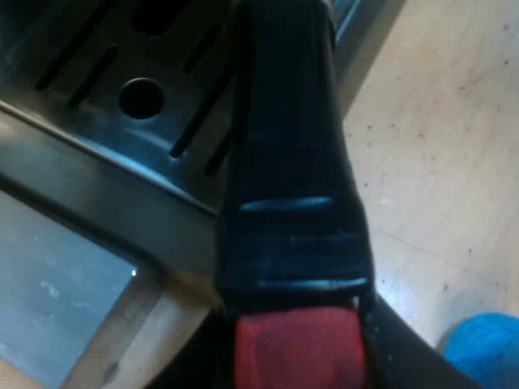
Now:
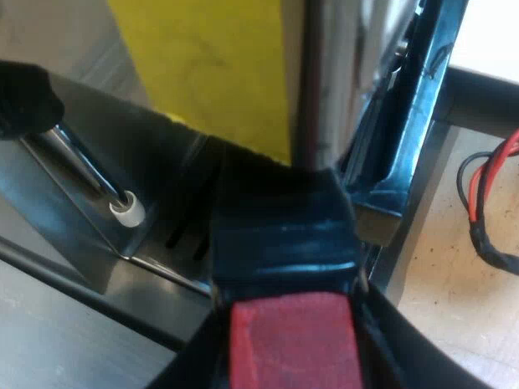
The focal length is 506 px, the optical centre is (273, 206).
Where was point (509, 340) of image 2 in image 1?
[441, 229]
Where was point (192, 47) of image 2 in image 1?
out of view
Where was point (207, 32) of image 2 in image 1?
out of view
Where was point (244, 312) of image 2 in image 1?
moved
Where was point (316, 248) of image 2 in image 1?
moved
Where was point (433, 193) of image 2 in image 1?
[380, 64]
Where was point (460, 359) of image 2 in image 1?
[384, 245]
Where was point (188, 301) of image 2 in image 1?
[59, 154]
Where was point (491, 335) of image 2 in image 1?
[422, 222]
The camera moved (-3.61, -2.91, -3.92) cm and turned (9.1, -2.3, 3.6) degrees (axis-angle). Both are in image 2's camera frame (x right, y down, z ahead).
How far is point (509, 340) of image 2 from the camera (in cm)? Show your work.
In image 1: (441, 229)
Lens distortion: small
Corrected for the turn = (441, 229) rotated by (-9.1, 2.3, -3.6) degrees = (471, 300)
Shift in y = 300 - 340 = -40 px
Pixels from centre = 300 - 206 = 94 px
Depth = (focal length × move down - pixels from centre × move ahead) / shift = (506 × (-2.91) - 94 × (-3.92)) / (-40) = (-1472.46 - (-368.48)) / (-40) = -1103.98 / (-40) = 27.6 cm
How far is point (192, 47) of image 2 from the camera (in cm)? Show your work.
In image 1: out of view, so can't triangulate
Depth ≈ 6.9 cm
